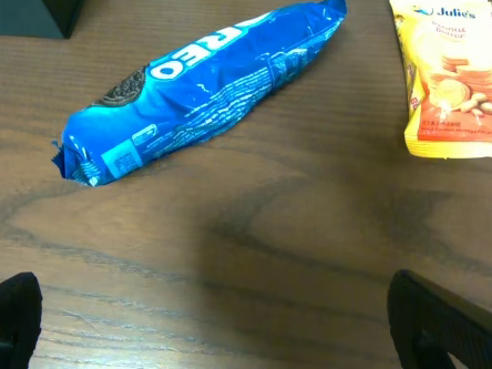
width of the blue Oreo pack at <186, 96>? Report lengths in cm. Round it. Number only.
5
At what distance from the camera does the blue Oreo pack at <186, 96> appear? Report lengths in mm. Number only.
193
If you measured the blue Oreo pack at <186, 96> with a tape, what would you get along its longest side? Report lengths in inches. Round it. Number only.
7
